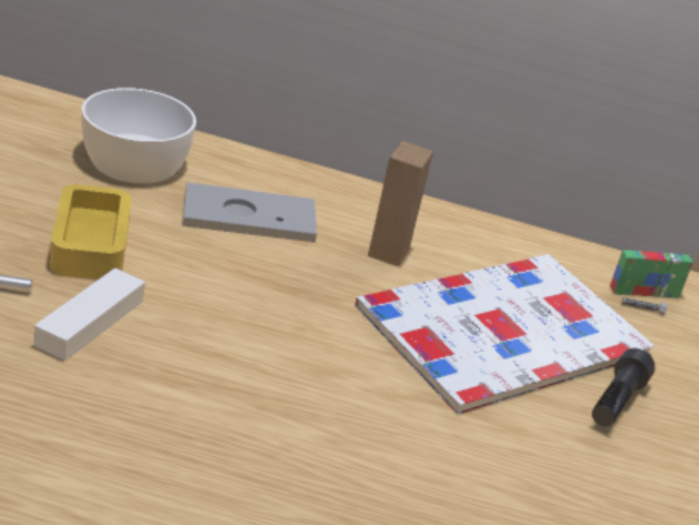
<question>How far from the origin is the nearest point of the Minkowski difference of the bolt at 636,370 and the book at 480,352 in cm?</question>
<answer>0.6 cm</answer>
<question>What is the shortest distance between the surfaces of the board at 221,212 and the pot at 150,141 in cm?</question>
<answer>1.8 cm</answer>
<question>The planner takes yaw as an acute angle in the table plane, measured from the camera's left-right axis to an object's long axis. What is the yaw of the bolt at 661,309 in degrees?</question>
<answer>6°</answer>
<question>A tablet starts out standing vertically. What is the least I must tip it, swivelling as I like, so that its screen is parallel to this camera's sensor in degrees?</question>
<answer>33°</answer>
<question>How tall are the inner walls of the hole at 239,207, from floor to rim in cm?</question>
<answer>0.6 cm</answer>
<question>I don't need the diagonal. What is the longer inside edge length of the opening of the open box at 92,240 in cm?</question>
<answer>8.2 cm</answer>
